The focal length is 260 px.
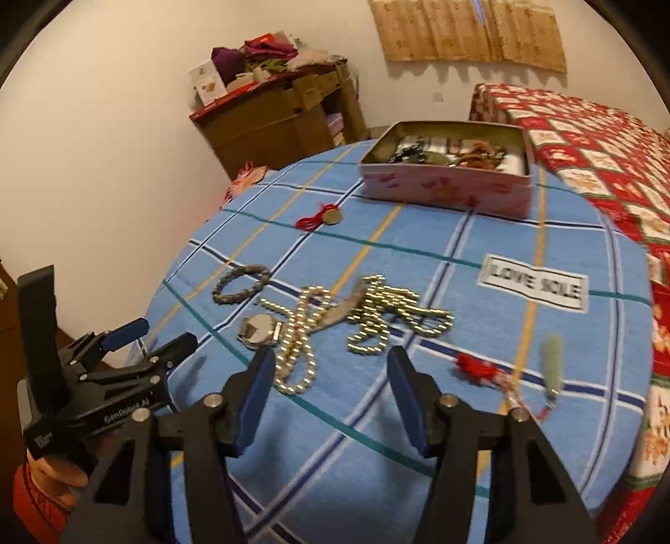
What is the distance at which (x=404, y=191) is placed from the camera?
26.4 cm

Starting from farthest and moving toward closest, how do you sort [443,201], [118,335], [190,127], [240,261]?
[190,127]
[240,261]
[443,201]
[118,335]

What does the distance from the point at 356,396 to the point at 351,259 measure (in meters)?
0.13

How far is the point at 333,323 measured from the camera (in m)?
0.20

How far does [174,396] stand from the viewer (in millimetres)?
184

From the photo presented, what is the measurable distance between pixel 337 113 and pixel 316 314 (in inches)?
71.03

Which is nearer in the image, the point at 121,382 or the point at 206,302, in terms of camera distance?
the point at 121,382

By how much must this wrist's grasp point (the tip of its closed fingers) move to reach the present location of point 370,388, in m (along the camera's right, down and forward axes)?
(0.027, 0.029, 0.025)

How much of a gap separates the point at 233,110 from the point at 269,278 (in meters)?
1.22

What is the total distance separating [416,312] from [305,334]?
0.284 ft

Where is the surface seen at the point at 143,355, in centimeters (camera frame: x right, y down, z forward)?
(-21.2, 8.0, 23.2)

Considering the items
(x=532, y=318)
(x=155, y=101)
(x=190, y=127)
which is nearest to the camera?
(x=532, y=318)

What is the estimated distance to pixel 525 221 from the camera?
19.2 cm

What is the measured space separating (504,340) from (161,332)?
1.087ft

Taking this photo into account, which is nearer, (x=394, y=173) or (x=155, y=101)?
(x=394, y=173)

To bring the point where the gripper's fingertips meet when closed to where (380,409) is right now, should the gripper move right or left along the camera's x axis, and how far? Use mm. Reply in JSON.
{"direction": "right", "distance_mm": 31}

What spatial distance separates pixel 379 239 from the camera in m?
0.25

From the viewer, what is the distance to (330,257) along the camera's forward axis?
0.829ft

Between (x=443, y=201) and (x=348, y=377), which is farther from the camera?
(x=443, y=201)

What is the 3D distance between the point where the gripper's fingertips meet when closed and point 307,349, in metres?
0.06

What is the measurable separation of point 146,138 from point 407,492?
4.731 feet

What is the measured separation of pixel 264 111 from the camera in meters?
0.99

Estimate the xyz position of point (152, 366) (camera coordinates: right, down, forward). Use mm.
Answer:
(-116, 54, 135)

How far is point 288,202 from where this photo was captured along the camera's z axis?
13.85 inches

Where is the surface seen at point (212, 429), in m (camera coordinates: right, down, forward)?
(-0.033, 0.042, 0.060)

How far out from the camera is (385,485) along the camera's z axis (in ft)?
0.34

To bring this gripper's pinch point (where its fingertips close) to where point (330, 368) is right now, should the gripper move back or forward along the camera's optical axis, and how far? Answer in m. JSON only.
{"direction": "forward", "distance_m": 0.045}
